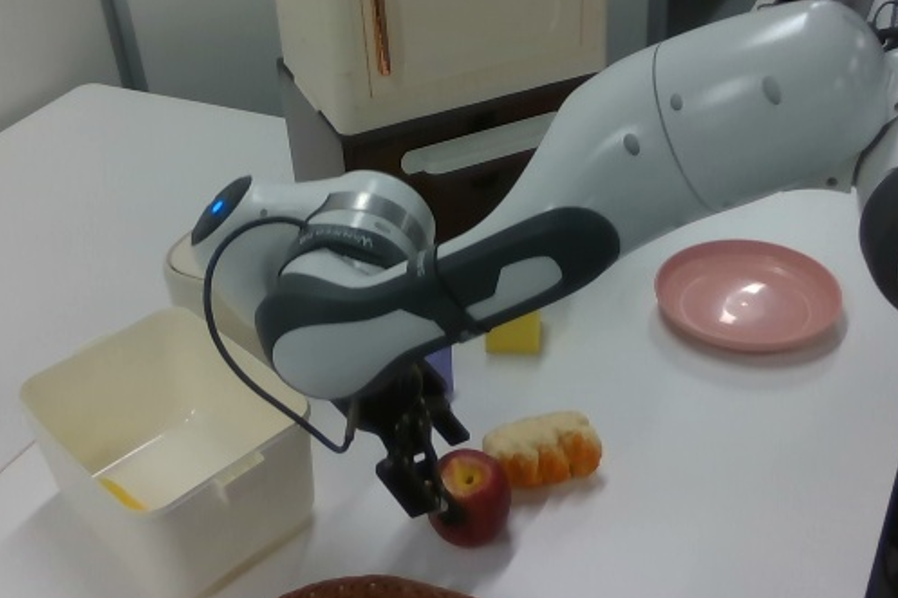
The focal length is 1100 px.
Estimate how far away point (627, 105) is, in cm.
64.0
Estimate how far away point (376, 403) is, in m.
0.88
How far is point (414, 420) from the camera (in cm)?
92.3
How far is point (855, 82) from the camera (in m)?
0.59
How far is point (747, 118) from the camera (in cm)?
60.4
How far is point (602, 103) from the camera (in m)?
0.65
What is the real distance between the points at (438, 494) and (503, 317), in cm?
28.4
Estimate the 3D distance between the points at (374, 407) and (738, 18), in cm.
42.5
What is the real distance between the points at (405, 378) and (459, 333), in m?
0.21
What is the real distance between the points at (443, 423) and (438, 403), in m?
0.04
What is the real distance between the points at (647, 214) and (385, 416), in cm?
33.0
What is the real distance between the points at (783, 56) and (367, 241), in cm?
29.2
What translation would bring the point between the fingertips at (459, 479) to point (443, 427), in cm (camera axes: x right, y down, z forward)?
-1.3, -4.2, 2.5
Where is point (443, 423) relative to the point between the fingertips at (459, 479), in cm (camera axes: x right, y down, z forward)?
-1.4, -4.6, 2.3
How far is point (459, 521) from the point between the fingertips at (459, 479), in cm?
5.4
